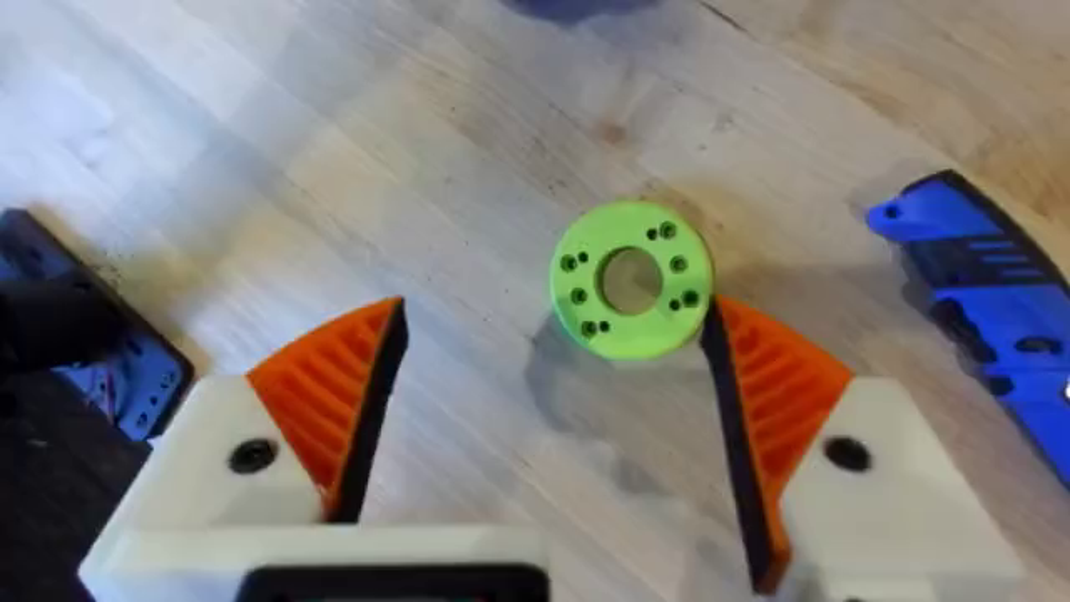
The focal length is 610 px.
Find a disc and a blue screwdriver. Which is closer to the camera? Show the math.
Disc: pixel (632, 301), depth ≈ 34.9 cm
Blue screwdriver: pixel (988, 301), depth ≈ 28.1 cm
Compare the depths: 28.1 < 34.9
Closer to the camera: blue screwdriver
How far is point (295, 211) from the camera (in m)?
0.410
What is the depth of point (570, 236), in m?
0.343
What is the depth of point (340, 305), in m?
0.403
